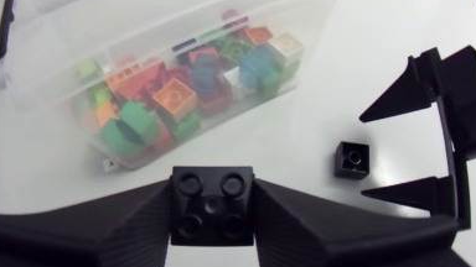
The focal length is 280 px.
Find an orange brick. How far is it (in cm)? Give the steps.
Position in the image: (175, 97)
Edge pixels: (165, 109), (188, 88)
Size in the image = √((188 − 165)² + (109 − 88)²) = 31 px
Real size ≈ 2.5 cm
Depth = focal length × real size ÷ size in the image = 280 × 2.5 ÷ 31 = 22.6 cm
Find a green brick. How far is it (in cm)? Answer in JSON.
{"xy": [136, 115], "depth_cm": 20.8}
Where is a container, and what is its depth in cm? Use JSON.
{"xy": [164, 22], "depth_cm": 13.8}
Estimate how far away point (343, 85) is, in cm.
31.9
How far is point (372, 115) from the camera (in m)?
0.245
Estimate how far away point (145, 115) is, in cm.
21.3
